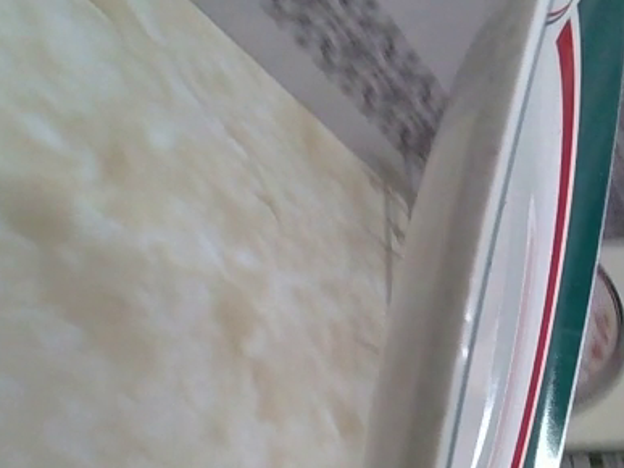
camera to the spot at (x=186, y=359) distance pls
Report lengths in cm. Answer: About 35.3 centimeters.
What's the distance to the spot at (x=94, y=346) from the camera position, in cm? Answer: The camera is 30.9 centimeters from the spot at (x=94, y=346).
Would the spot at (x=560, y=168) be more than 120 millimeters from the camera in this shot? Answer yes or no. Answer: yes
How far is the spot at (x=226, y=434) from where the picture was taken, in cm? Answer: About 35.9 centimeters.
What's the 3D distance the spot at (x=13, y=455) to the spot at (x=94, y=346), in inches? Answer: It comes to 2.5 inches.
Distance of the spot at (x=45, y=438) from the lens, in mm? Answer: Estimated at 275 millimeters.
